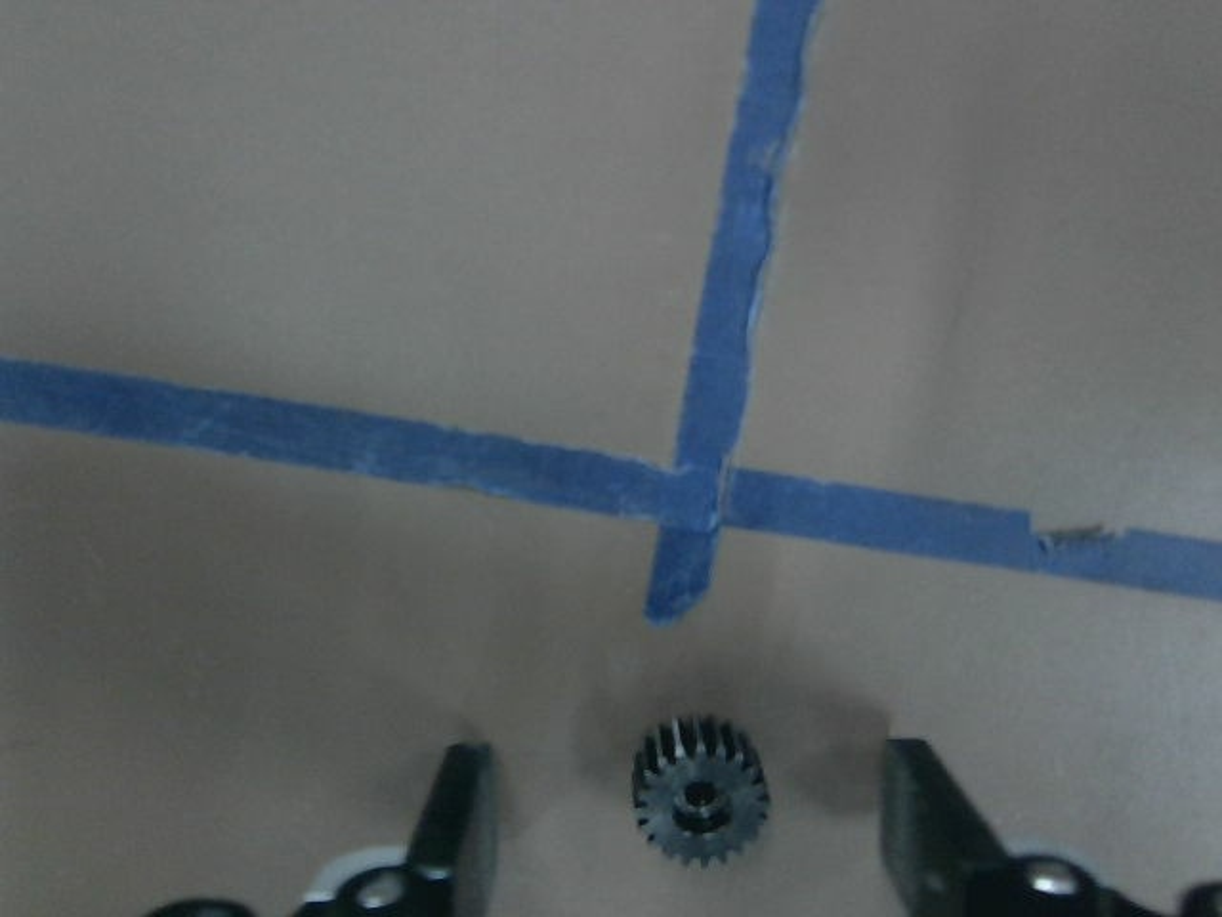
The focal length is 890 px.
Let's figure out how wide the small dark toothed bearing gear is. In m, please.
=> 0.021
